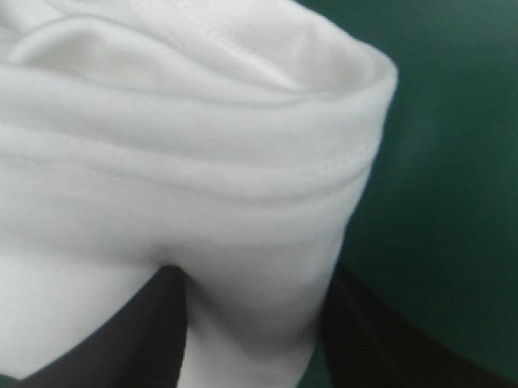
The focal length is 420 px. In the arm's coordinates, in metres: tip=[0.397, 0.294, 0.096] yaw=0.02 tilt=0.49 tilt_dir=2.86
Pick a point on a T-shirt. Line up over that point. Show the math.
T-shirt: at (186, 170)
Spot straight below the gripper: (249, 294)
Gap right in the image ~ -0.012 m
Gap up in the image ~ 0.037 m
Image right, in the arm's axes = (cos(yaw), sin(yaw)) = (cos(0.02), sin(0.02)) = (1.000, 0.020)
Image up, in the arm's axes = (-sin(yaw), cos(yaw)) = (-0.020, 1.000)
Move = gap right * image right + gap up * image up = -0.012 * (1.000, 0.020) + 0.037 * (-0.020, 1.000) = (-0.013, 0.037) m
Goal = tip + move = (0.397, 0.294) + (-0.013, 0.037) = (0.384, 0.331) m
Distance to move = sqrt((-0.013)**2 + 0.037**2) = 0.039 m
Lined up before the move (within 0.02 m)? 0.039 >= 0.02, so no
